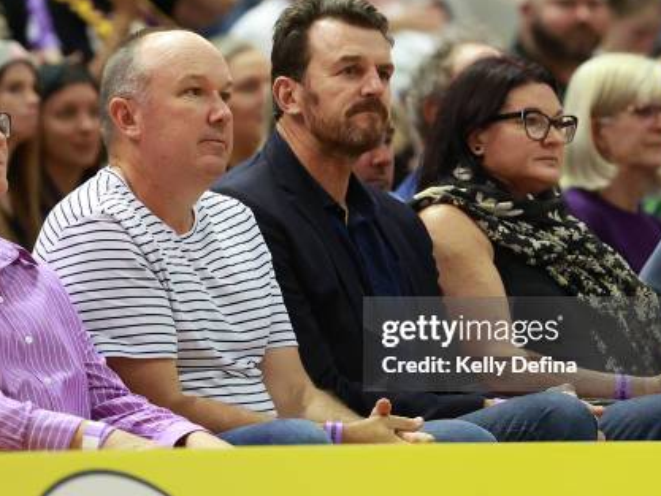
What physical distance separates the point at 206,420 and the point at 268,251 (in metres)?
1.00

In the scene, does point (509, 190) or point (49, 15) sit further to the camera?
point (49, 15)

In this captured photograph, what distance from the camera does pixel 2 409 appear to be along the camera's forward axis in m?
7.80

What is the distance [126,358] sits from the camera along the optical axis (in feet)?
29.9

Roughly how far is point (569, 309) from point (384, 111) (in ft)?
2.52

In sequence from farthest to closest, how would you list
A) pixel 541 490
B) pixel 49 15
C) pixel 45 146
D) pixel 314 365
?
pixel 49 15 > pixel 45 146 > pixel 314 365 > pixel 541 490

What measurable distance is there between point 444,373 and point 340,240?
1.85ft

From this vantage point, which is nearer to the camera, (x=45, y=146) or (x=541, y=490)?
(x=541, y=490)

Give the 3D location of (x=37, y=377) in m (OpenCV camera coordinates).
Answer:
(-0.64, 0.28, 8.31)

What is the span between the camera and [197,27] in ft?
58.8

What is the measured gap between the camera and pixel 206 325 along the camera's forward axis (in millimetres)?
9458

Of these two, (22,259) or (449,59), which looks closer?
(22,259)

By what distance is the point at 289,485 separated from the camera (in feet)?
24.5

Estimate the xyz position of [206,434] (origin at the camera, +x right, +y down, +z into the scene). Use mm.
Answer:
(-273, 412, 8451)

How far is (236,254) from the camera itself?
9.80 meters

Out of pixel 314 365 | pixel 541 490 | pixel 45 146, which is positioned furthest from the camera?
pixel 45 146

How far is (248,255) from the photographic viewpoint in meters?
9.85

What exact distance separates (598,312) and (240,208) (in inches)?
49.2

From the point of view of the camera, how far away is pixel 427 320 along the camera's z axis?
1029 cm

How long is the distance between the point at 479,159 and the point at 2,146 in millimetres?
2937

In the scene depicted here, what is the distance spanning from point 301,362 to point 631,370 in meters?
1.07

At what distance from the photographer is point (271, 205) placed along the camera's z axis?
10.4 m

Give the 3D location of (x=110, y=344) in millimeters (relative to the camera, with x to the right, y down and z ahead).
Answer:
(-525, 230, 9127)
